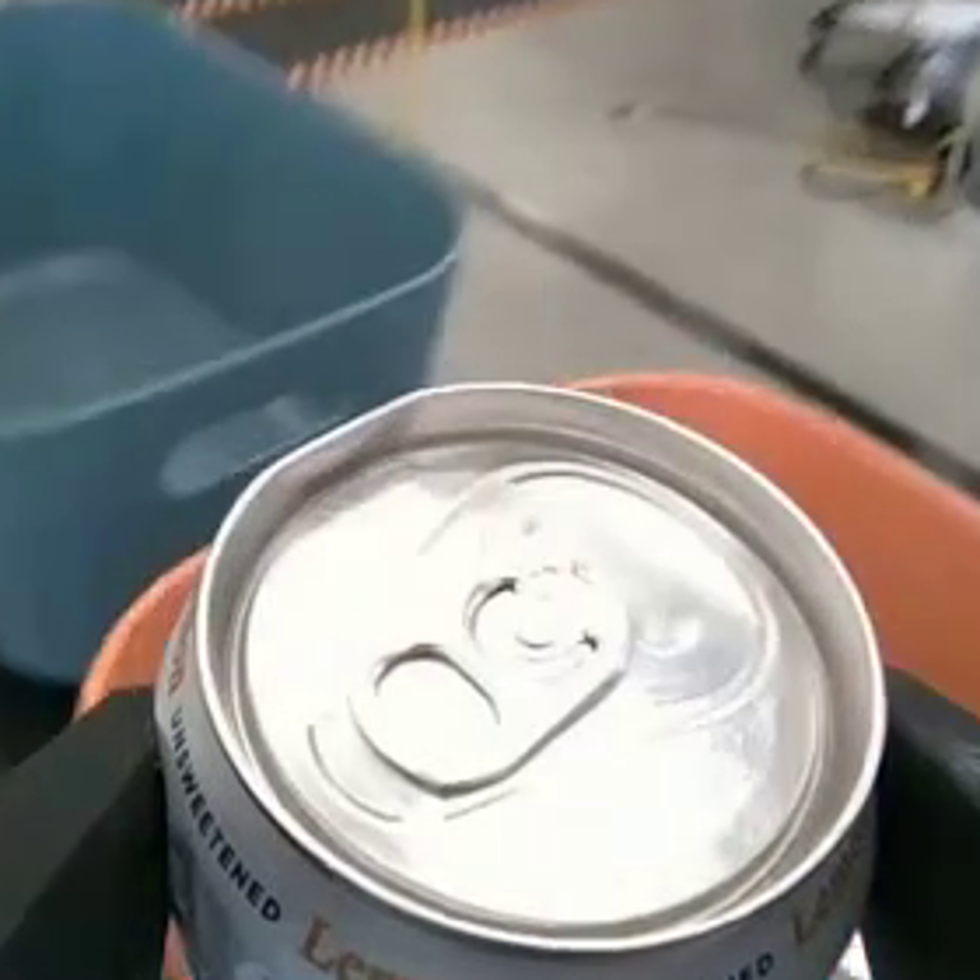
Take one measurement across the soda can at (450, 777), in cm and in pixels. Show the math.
Real span ≈ 5.3 cm
Edges: (169, 777), (876, 777)
Span in pixels = 876 - 169 = 707 px
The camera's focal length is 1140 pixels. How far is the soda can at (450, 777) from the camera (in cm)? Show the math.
Distance = focal length · real span / span in pixels = 1140 · 5.3 / 707 = 8.5 cm
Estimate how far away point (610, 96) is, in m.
2.78
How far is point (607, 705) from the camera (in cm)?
9.0
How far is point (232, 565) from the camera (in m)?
0.09
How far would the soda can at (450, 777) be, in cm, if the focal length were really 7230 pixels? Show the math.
Distance = focal length · real span / span in pixels = 7230 · 5.3 / 707 = 54.2 cm
